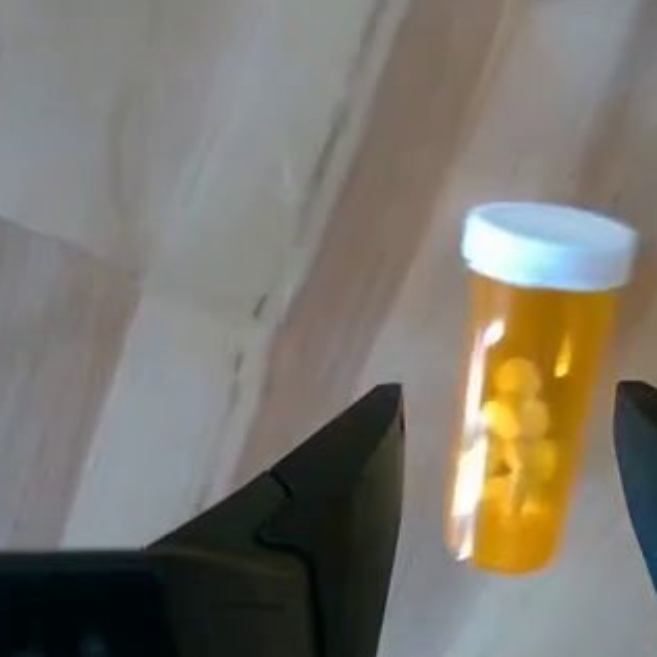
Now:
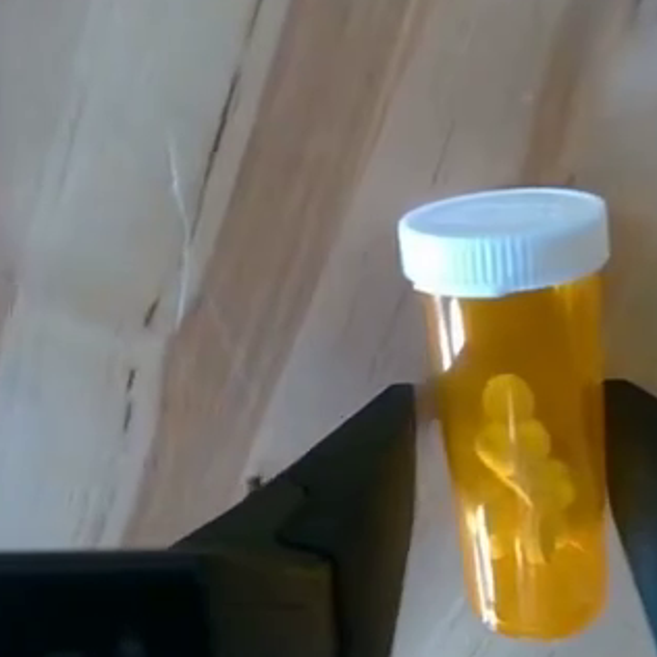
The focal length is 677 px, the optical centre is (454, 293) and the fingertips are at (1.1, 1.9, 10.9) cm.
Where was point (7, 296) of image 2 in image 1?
[135, 293]
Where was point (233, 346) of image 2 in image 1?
[330, 332]
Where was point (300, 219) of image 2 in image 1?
[392, 224]
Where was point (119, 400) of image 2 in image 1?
[227, 380]
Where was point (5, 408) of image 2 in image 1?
[126, 389]
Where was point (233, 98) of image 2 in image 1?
[340, 127]
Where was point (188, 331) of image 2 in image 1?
[291, 320]
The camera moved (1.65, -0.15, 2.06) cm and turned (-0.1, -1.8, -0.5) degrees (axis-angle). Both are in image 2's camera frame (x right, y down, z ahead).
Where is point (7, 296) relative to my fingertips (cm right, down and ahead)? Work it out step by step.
Same point in image 1: (135, 293)
Lens distortion: small
Without the rotation = (135, 293) rotated by (0.1, 1.8, 0.5) degrees = (161, 289)
Shift in x = 161 - 7 = 154 px
Pixels from centre = 161 - 454 = -293 px
Depth = (focal length * move right - pixels from centre * move ahead) / shift = (677 * 1.65 - (-293) * 2.06) / 154 = (1117.05 - (-603.58)) / 154 = 1720.63 / 154 = 11.2 cm
Right of the camera = (x - centre x) * depth / focal length = (7 - 454) * 11.2 / 677 = -7.4 cm
Down from the camera = (y - centre y) * depth / focal length = (296 - 293) * 11.2 / 677 = 0.0 cm
From the fingertips = (right, down, depth) - fingertips = (-7.4, 0.0, 11.2) - (1.1, 1.9, 10.9) = (-8.5, -1.9, 0.3) cm
Between the fingers? no
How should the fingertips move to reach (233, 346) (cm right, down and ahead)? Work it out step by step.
Same point in image 1: (330, 332)
Lens distortion: small
Without the rotation = (330, 332) rotated by (0.1, 1.8, 0.5) degrees = (352, 330)
Shift in x = 352 - 233 = 119 px
Pixels from centre = 352 - 454 = -102 px
Depth = (focal length * move right - pixels from centre * move ahead) / shift = (677 * 1.65 - (-102) * 2.06) / 119 = (1117.05 - (-210.12)) / 119 = 1327.17 / 119 = 11.2 cm
Right of the camera = (x - centre x) * depth / focal length = (233 - 454) * 11.2 / 677 = -3.7 cm
Down from the camera = (y - centre y) * depth / focal length = (346 - 293) * 11.2 / 677 = 0.9 cm
From the fingertips = (right, down, depth) - fingertips = (-3.7, 0.9, 11.2) - (1.1, 1.9, 10.9) = (-4.8, -1.0, 0.3) cm
Between the fingers? maybe
